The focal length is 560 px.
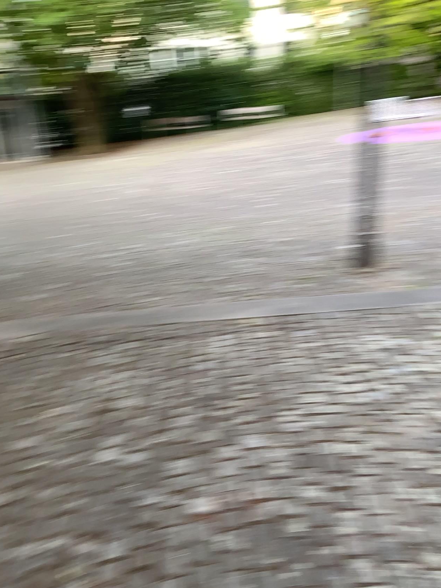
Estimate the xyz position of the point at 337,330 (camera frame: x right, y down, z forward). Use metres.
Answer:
(0.76, 0.24, 3.63)

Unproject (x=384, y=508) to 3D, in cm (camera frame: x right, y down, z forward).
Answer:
(60, 78, 204)

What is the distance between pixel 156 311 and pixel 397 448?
235 centimetres

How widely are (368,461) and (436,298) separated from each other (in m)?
2.00

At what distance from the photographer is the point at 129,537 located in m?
2.00

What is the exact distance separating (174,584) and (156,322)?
240cm

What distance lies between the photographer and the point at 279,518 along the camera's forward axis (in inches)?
80.1

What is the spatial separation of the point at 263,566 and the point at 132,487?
2.21 ft

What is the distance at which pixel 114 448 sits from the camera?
2550mm

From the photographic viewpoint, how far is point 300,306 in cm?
413

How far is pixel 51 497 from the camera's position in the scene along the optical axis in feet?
7.36

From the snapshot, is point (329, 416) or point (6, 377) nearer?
point (329, 416)

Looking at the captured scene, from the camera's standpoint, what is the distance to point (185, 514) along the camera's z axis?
210 cm

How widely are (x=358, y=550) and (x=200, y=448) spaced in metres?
0.86

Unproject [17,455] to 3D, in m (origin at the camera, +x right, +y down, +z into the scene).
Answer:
(-0.92, 0.73, 2.54)

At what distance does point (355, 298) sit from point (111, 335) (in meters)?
1.81

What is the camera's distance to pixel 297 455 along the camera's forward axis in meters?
2.39

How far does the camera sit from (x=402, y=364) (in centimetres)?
306

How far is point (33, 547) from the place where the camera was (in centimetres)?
200
